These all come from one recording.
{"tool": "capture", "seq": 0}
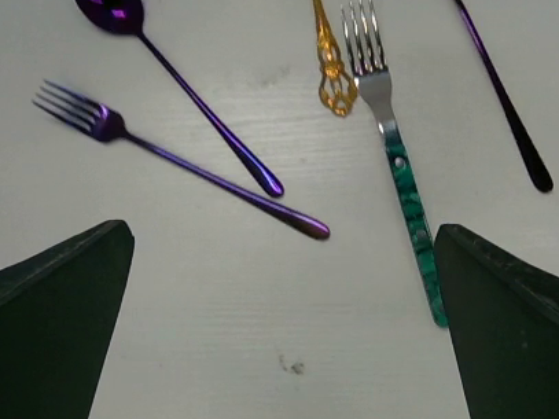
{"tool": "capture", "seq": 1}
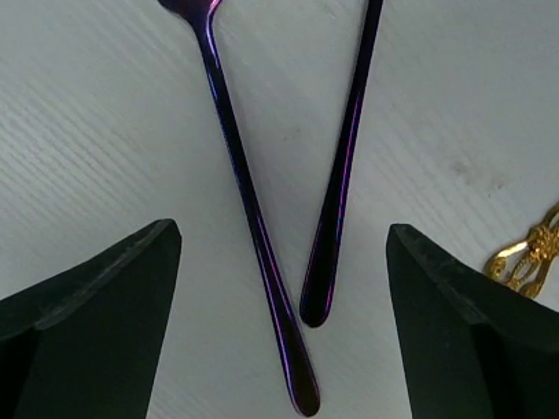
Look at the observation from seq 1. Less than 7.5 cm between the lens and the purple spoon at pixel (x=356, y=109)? Nope
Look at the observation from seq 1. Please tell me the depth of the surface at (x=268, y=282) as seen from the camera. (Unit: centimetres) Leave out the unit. 19.6
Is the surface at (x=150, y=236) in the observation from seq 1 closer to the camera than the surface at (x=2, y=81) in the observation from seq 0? Yep
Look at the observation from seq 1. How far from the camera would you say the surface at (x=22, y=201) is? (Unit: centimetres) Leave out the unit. 18.2
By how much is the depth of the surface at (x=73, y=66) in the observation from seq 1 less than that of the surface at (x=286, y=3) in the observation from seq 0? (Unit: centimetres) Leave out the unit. 19.8
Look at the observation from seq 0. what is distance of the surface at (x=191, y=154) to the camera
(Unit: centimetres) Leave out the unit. 36.0
